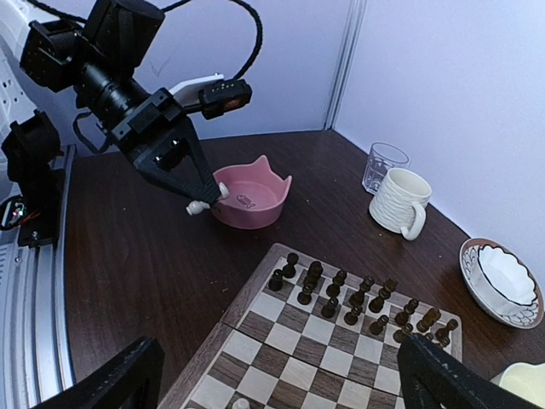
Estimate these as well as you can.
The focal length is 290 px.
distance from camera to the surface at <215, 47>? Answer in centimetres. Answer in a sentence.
Relative to the camera, the surface at <215, 47> sits at a depth of 59.2 centimeters.
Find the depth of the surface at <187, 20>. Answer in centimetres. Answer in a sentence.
Seen from the camera, the surface at <187, 20> lies at a depth of 52.2 centimeters.
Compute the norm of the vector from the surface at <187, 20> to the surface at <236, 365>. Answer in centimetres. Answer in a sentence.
The distance from the surface at <187, 20> to the surface at <236, 365> is 63.3 centimeters.
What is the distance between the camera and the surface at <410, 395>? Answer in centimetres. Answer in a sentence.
Along the camera's viewing axis, the surface at <410, 395> is 8.0 centimeters out.
